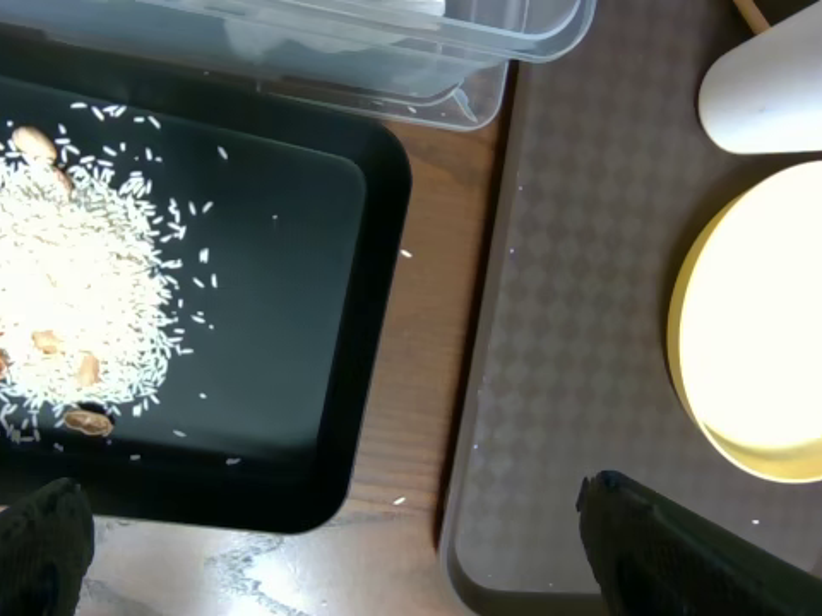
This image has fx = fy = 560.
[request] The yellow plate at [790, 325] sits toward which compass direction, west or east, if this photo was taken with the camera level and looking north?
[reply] east
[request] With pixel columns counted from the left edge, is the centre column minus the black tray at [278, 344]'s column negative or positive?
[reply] positive
